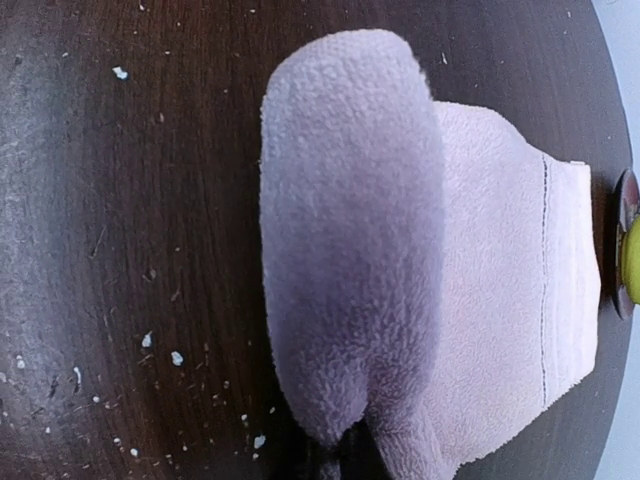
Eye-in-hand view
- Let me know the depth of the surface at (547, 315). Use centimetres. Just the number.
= 15.4
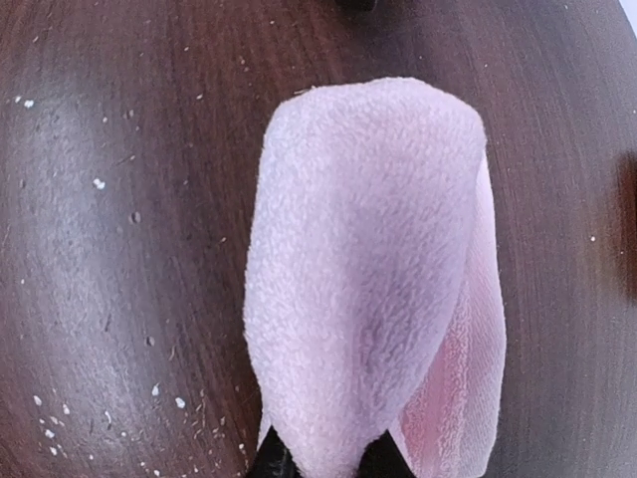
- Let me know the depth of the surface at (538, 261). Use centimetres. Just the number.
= 15.3
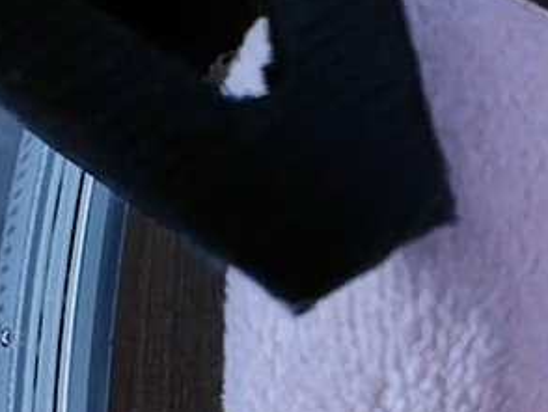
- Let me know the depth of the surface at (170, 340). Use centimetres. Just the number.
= 18.9
